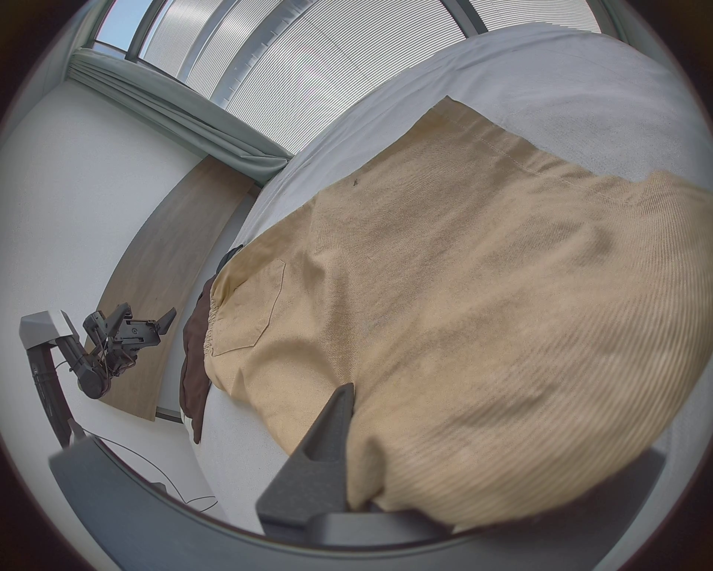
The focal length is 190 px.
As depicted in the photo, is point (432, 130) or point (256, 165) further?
point (256, 165)

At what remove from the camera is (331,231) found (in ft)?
0.695

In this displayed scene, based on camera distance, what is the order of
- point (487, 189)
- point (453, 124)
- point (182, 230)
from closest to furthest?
point (487, 189)
point (453, 124)
point (182, 230)

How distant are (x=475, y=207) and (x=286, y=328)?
7.97 inches

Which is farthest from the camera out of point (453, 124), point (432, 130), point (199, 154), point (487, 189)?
point (199, 154)

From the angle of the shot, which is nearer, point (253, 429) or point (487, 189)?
point (487, 189)

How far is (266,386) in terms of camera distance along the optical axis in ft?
0.546

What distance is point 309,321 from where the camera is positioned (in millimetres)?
172

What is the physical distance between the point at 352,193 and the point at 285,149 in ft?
3.916

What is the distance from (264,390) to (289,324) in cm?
7.1

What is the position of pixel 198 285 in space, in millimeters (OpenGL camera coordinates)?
(-783, 1, -799)

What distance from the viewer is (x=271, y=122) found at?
2.897 feet

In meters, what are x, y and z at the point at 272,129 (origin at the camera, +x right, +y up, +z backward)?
(-0.513, 0.959, -0.922)

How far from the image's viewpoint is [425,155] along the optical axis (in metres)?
0.177

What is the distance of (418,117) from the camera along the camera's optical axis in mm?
217

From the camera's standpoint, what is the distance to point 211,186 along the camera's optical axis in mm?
938

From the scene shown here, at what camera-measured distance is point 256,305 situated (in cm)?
28.4

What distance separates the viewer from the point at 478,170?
131 mm

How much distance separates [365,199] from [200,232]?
1083mm

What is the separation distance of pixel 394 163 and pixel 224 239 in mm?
1100

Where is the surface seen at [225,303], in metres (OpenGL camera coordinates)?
(-0.223, -0.030, -0.292)

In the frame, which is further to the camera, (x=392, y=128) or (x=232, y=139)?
(x=232, y=139)

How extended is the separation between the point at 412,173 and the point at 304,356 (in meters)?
0.207
